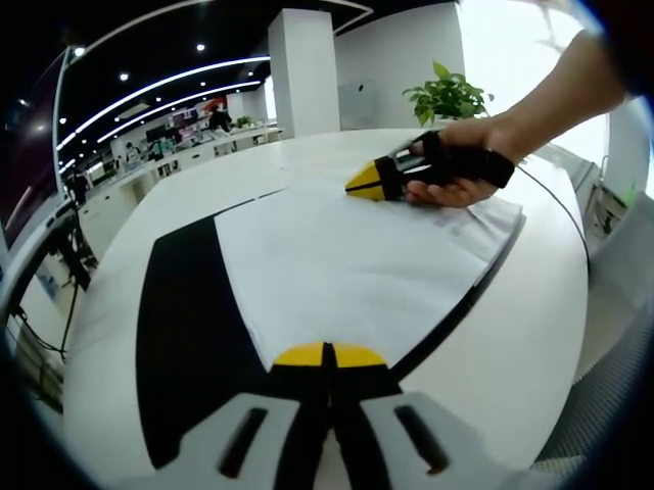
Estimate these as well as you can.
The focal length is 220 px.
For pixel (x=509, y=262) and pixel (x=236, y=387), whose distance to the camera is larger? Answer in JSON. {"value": "pixel (x=509, y=262)"}
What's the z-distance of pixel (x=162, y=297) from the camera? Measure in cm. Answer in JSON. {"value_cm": 16.2}
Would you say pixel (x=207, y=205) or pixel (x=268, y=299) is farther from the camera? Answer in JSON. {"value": "pixel (x=207, y=205)"}
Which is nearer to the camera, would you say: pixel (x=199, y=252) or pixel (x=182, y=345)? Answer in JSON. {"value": "pixel (x=182, y=345)"}
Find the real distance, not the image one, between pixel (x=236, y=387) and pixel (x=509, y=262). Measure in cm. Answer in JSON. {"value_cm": 25.8}
